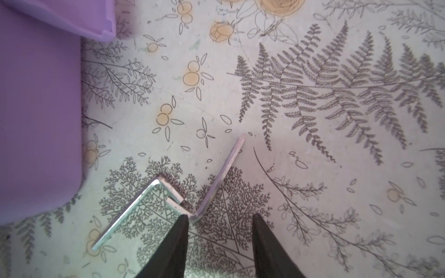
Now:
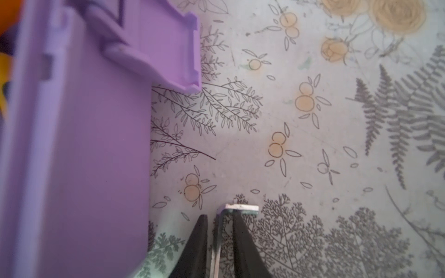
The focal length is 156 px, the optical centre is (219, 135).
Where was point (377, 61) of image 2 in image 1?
[257, 40]
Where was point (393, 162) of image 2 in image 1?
[263, 128]
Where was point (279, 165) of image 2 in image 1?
[164, 131]
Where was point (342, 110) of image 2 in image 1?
[223, 83]
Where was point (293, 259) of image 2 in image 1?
[168, 211]
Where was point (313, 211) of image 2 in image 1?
[189, 170]
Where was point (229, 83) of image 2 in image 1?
[130, 63]
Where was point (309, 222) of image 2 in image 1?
[184, 179]
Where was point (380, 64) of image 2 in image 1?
[260, 43]
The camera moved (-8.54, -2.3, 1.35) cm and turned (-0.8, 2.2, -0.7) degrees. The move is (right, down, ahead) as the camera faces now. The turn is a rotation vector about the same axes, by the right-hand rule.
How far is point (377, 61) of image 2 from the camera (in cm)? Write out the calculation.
Match in image 1: (257, 40)
Lens distortion: small, but non-square pixels can throw off triangulation
Estimated depth ≈ 11.0 cm
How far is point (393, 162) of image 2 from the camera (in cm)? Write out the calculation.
Match in image 1: (263, 128)
Lens distortion: small
Corrected for the turn = (263, 128) rotated by (0.8, -2.2, 0.7) degrees = (257, 126)
Parallax in x = 257 - 393 = -136 px
Pixels from centre = 257 - 219 = 38 px
Depth = (focal length · move right - pixels from centre · move ahead) / parallax = (156 · (-8.54) - 38 · 1.35) / (-136) = (-1332.24 - 51.3) / (-136) = -1383.54 / (-136) = 10.2 cm
